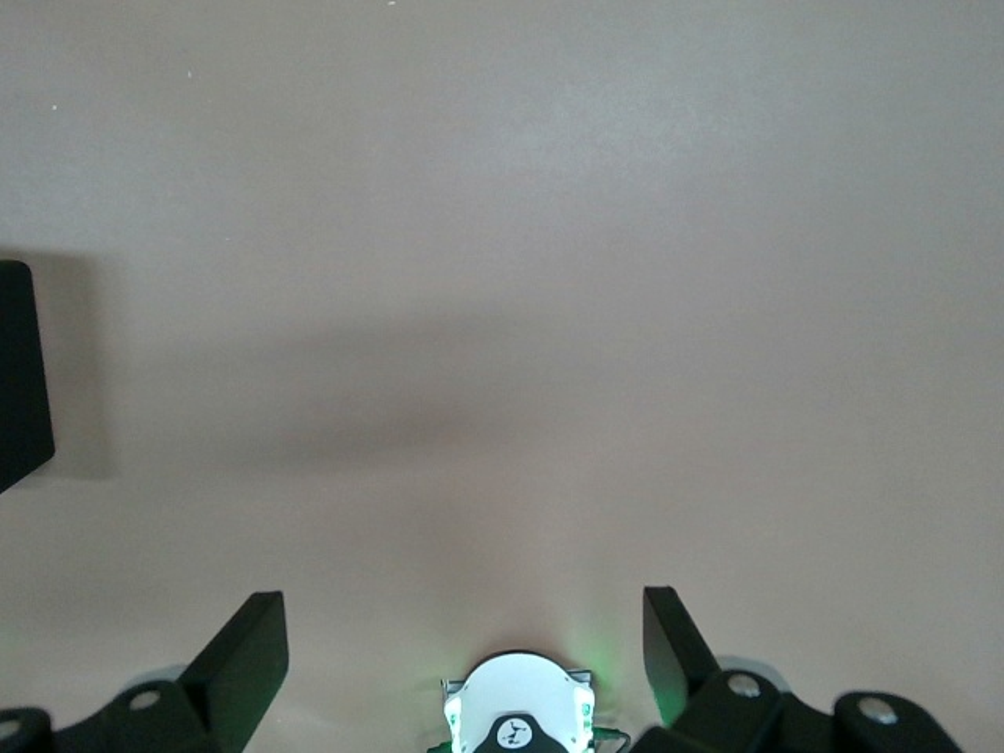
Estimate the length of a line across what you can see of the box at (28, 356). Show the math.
Physical size ≈ 21.7 cm
Endpoints: (28, 267), (28, 474)
Apparent size = 474 - 267 = 207 px
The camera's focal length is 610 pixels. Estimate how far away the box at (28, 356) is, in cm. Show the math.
Depth = focal length × physical size / apparent size = 610 × 21.7 / 207 = 63.9 cm
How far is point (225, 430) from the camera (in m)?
0.678
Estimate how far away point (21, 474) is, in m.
0.629
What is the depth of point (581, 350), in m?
0.646
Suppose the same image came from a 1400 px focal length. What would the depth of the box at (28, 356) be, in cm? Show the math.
Depth = focal length × physical size / apparent size = 1400 × 21.7 / 207 = 146.8 cm
